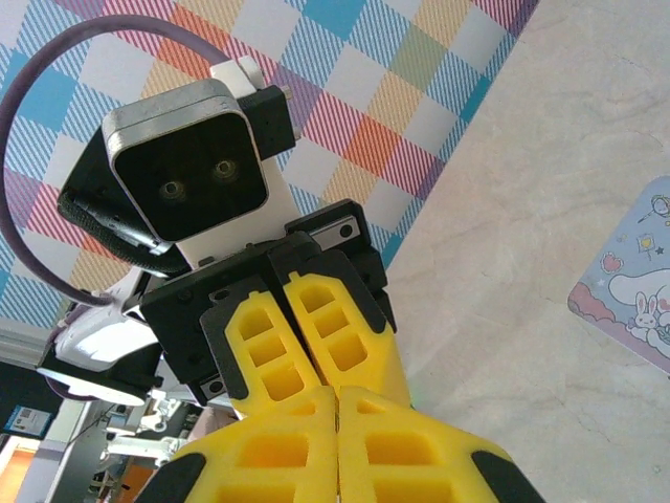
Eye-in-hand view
<question>From this vantage point, how far off is pixel column 171, row 171 in cm?</question>
<answer>12.5</answer>
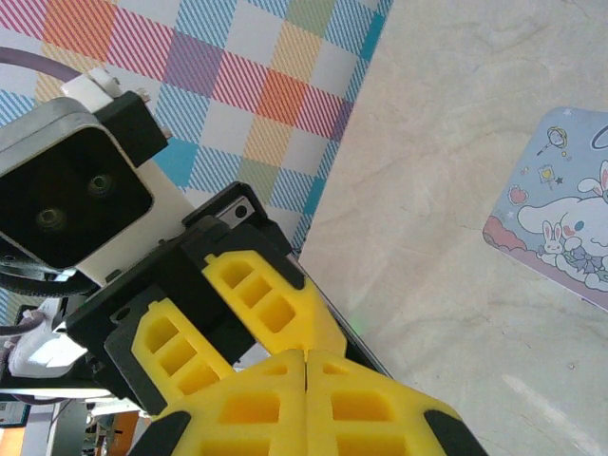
<question>From this vantage point, how far off is pixel column 541, row 224 in cm?</question>
<answer>30.4</answer>
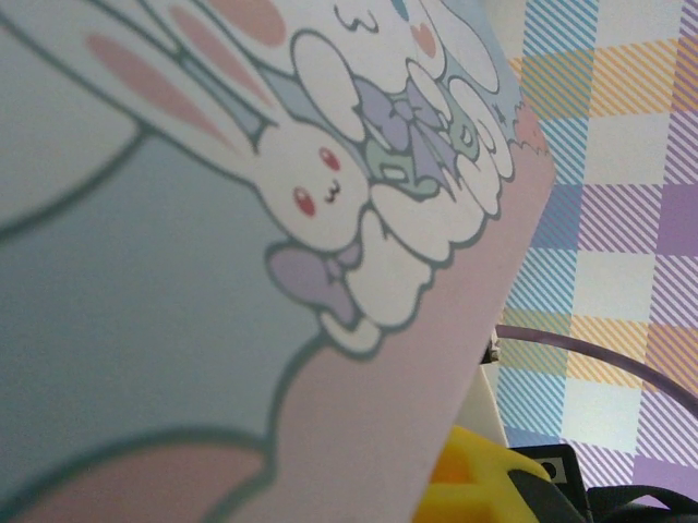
<question>From this vantage point, how far off is pixel column 580, row 326 in cm?</question>
<answer>57.6</answer>
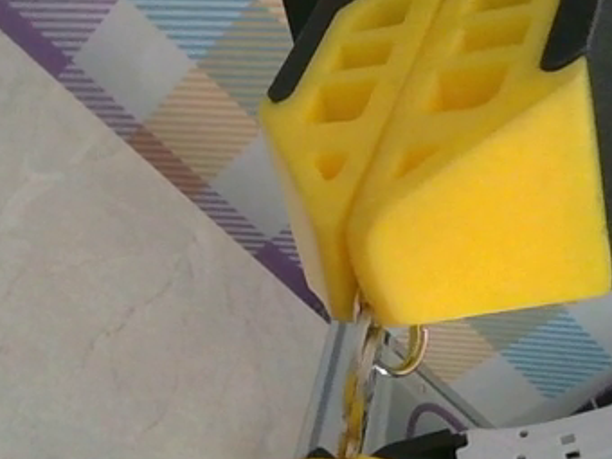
<question>From this vantage point, how far off is pixel column 465, row 400 in cm?</question>
<answer>79.9</answer>
